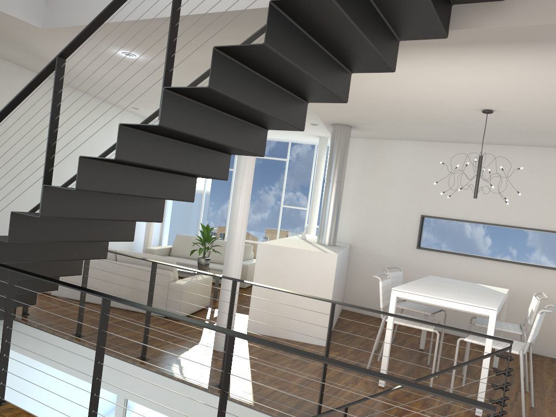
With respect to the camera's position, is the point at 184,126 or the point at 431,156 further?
the point at 431,156

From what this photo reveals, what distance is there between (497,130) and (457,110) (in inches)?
33.0

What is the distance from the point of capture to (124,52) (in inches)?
171

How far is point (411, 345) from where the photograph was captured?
482cm

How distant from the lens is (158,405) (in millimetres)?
3248

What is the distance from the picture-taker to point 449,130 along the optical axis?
194 inches

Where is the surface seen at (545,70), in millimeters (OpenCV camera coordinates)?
(1567, -882, 2815)

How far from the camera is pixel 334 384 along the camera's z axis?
3439mm

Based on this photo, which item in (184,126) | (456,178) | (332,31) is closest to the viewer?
(332,31)

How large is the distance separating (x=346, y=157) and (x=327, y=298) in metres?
1.79

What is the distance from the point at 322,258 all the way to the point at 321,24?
2630mm

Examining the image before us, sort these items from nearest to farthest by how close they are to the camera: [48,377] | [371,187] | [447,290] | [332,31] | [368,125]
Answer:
[332,31] < [447,290] < [368,125] < [371,187] < [48,377]

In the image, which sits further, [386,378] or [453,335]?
[453,335]

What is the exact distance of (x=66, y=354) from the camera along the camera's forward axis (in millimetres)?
3702

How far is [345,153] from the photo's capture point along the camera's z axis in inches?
212

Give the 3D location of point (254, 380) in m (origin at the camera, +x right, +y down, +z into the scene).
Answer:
(-0.16, 1.09, 3.31)

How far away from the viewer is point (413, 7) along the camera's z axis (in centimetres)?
213

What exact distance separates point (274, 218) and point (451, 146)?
13.4ft

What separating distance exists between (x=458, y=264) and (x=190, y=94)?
430cm

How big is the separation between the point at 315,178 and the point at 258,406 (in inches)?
208

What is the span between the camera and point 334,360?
166 centimetres

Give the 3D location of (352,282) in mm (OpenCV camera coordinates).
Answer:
(943, 776, 6125)

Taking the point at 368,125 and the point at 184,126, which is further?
the point at 368,125
